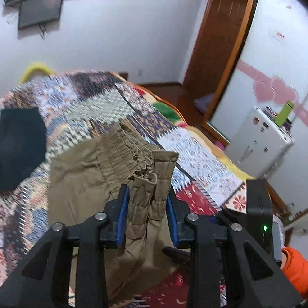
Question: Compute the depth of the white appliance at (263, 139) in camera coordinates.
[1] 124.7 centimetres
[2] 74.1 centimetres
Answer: 2

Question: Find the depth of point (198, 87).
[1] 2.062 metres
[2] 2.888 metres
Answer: 1

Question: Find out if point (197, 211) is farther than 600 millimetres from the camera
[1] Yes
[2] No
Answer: 2

